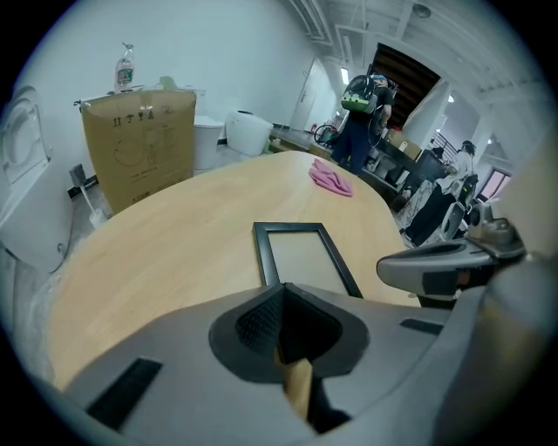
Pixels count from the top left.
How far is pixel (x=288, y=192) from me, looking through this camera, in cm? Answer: 26.1 cm
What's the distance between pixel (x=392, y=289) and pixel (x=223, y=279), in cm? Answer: 24.6 cm
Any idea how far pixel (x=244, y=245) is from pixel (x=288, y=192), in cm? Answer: 15.2 cm
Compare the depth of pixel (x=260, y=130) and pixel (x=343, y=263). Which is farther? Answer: pixel (x=260, y=130)
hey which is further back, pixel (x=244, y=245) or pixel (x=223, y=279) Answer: pixel (x=244, y=245)
